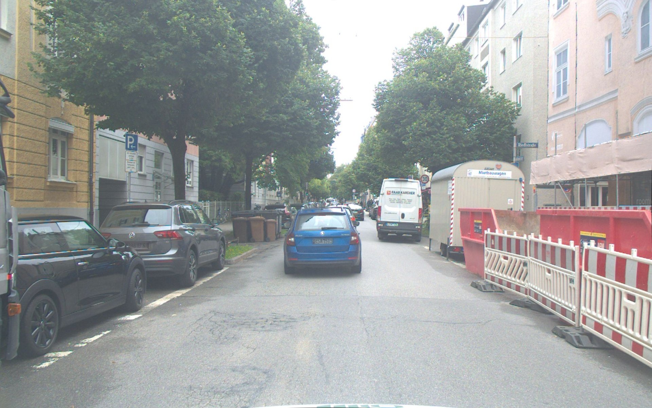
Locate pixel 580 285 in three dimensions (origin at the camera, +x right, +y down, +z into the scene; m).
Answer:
(3.09, 1.00, 6.79)

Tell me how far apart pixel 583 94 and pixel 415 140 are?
32.7 ft

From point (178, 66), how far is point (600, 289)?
401 inches

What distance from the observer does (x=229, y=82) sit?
1481cm

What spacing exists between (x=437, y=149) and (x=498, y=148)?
4452 mm

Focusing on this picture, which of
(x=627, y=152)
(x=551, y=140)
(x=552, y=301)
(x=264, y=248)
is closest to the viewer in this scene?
(x=552, y=301)

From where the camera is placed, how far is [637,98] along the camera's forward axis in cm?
1627

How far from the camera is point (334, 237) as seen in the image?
11386mm

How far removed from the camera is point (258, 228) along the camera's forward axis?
78.9 feet

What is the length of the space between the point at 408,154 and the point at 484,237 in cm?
1696

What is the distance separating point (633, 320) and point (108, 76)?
11607 millimetres

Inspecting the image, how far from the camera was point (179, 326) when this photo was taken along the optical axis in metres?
7.00

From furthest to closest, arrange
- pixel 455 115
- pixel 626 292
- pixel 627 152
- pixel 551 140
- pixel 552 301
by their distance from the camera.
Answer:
pixel 455 115
pixel 551 140
pixel 627 152
pixel 552 301
pixel 626 292

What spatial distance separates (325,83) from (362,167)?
39023mm

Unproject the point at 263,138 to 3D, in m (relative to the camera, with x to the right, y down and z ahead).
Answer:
(-3.26, -2.85, 26.34)

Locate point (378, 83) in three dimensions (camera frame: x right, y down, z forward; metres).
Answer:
(2.80, -6.58, 32.27)

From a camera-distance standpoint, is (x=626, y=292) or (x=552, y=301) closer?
(x=626, y=292)

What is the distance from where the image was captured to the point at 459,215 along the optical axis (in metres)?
16.2

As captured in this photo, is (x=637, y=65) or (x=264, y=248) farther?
(x=264, y=248)

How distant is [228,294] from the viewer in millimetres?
9713

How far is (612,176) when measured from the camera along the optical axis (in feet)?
58.6

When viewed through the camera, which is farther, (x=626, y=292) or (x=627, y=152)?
(x=627, y=152)

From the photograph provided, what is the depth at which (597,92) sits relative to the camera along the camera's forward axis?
18.8m
